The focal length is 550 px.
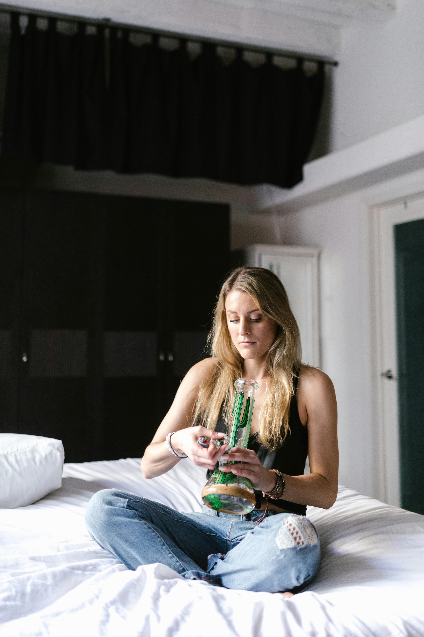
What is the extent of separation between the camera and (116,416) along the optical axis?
3322mm

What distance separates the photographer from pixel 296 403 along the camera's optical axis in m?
1.47

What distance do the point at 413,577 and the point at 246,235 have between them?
3299mm

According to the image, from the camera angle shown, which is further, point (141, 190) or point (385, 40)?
point (141, 190)

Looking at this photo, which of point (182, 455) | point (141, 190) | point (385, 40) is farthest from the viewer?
point (141, 190)

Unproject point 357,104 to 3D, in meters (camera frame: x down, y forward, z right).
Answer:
(-1.32, 3.38, 0.90)

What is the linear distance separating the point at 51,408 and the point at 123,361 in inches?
19.7

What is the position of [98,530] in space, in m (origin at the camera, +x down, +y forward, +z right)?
(0.51, 1.31, -0.27)

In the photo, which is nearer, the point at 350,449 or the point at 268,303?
the point at 268,303

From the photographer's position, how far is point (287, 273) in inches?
149

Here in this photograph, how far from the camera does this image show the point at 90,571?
121 centimetres

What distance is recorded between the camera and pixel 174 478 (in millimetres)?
2016

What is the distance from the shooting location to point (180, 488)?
1907mm

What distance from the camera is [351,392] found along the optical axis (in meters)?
3.49

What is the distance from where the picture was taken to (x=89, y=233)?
3.34m

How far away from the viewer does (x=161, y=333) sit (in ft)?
11.3

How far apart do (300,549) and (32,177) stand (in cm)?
305

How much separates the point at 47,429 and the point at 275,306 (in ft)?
7.08

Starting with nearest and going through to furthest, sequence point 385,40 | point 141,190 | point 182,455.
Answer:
point 182,455, point 385,40, point 141,190

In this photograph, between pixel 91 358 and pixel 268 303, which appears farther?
pixel 91 358

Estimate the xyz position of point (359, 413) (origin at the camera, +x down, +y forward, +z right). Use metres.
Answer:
(0.59, 3.41, 0.92)

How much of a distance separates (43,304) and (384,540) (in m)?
2.43

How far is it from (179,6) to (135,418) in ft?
7.77
